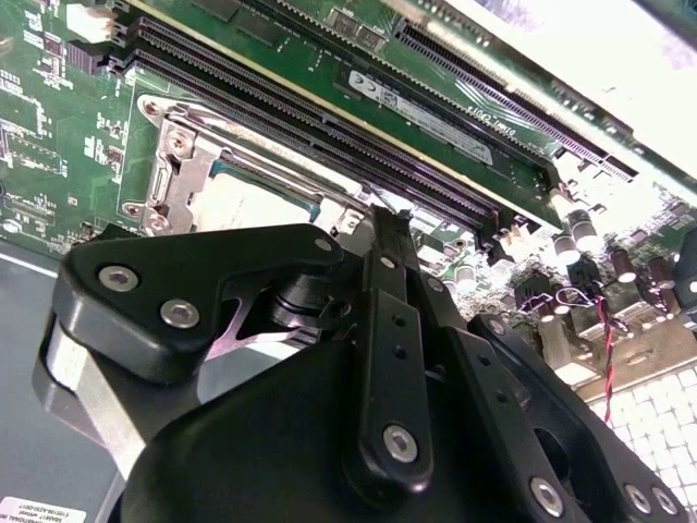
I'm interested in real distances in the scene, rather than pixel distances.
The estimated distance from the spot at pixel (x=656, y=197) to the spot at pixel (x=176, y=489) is 17.0 cm.
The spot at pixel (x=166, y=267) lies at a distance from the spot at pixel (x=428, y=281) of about 7.5 cm.
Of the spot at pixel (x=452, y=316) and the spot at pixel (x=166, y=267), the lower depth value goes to the spot at pixel (x=166, y=267).
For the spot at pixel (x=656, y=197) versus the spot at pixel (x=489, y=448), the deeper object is the spot at pixel (x=656, y=197).
